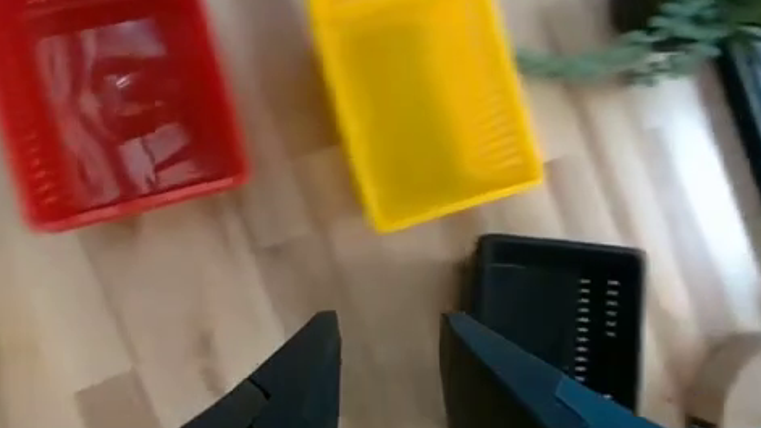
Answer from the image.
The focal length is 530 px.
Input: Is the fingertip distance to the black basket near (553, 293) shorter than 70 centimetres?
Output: Yes
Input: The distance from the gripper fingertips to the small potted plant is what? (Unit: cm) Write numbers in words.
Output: Thirty-eight centimetres
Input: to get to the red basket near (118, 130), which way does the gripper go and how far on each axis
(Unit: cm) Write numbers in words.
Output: Left sixteen centimetres, up one centimetre, forward twenty-five centimetres
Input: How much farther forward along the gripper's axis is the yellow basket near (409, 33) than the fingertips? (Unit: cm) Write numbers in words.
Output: Thirty-two centimetres
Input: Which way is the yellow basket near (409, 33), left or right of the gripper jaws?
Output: Right
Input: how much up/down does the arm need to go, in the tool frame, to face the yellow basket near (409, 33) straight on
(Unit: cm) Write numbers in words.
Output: Up seven centimetres
